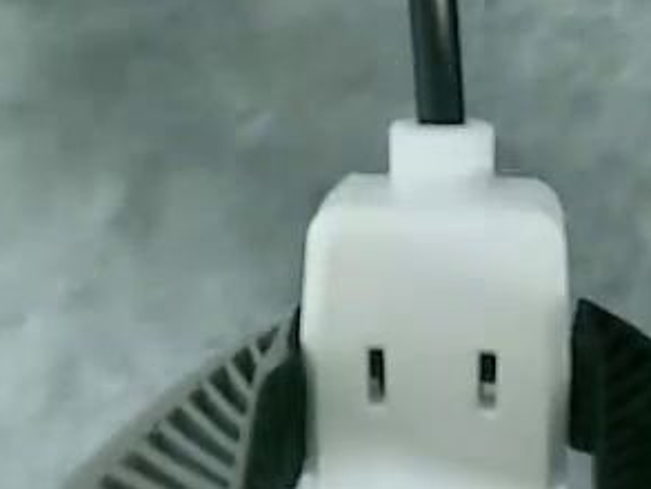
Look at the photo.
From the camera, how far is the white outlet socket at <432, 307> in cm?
Close to 11.3 centimeters.
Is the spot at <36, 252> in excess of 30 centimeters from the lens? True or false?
false
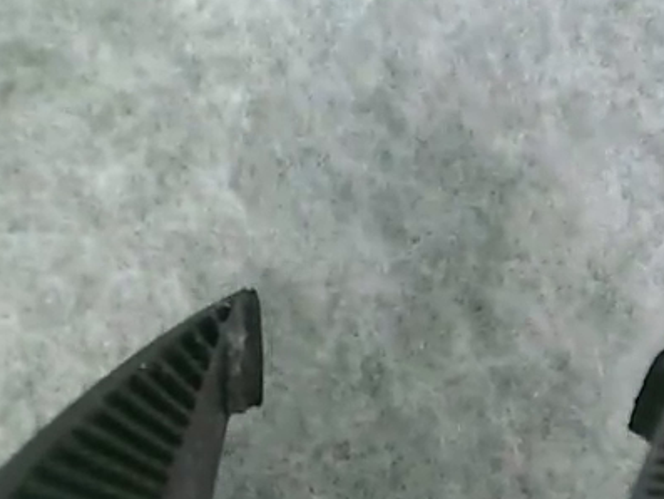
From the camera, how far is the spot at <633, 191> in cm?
Close to 18.3 centimeters.
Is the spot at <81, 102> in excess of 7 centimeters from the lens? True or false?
true
